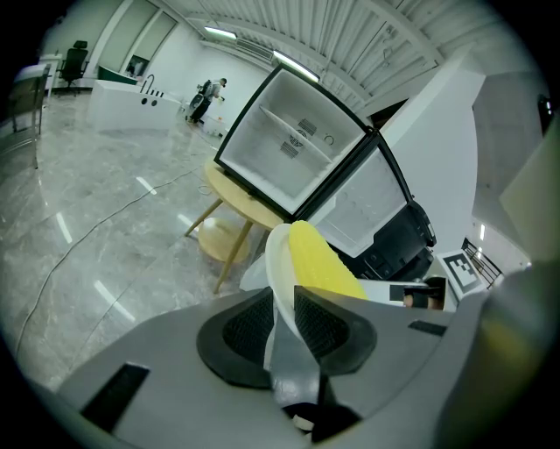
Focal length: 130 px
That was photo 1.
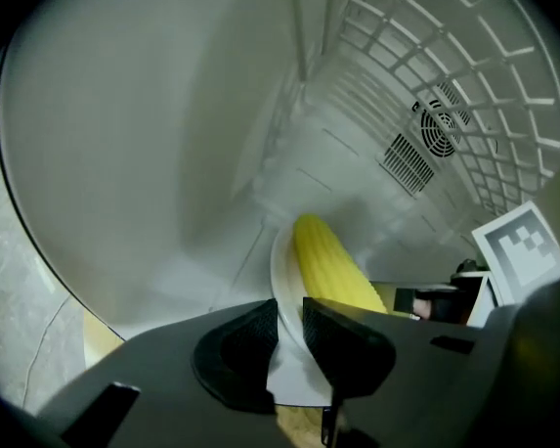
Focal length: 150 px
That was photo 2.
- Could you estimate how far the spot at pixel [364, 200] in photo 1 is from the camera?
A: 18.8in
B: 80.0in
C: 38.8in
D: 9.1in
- A
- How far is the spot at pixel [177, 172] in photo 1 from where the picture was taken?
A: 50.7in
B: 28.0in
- A
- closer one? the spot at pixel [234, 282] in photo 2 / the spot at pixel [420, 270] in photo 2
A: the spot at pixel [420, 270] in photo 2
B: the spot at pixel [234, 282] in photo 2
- B
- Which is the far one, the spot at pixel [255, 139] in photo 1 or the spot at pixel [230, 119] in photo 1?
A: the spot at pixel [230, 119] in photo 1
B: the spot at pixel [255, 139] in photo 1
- A
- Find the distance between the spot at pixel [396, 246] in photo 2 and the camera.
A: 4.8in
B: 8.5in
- B
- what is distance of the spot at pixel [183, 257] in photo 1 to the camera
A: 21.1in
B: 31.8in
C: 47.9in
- B
